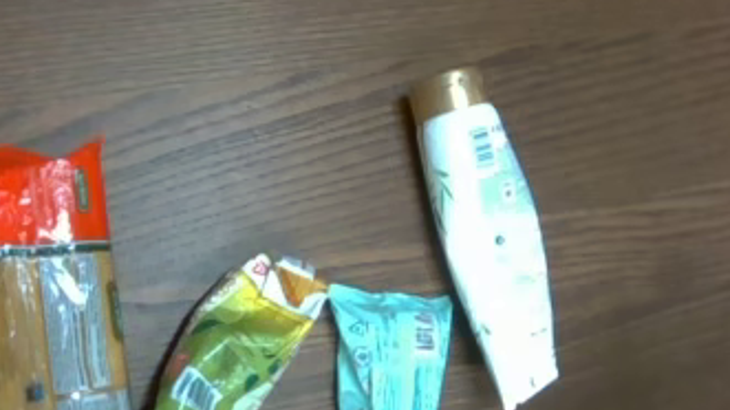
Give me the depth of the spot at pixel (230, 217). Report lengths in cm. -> Relative to the camera, the spot at pixel (230, 217) sits at a depth of 44.4 cm.
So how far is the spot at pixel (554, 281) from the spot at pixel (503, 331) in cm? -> The 3D distance between the spot at pixel (554, 281) and the spot at pixel (503, 331) comes to 8.0 cm.
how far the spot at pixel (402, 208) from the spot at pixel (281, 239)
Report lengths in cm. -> The distance separating the spot at pixel (402, 208) and the spot at pixel (281, 239) is roughly 8.6 cm.
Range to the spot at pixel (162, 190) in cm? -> The distance between the lens and the spot at pixel (162, 190) is 43.2 cm.
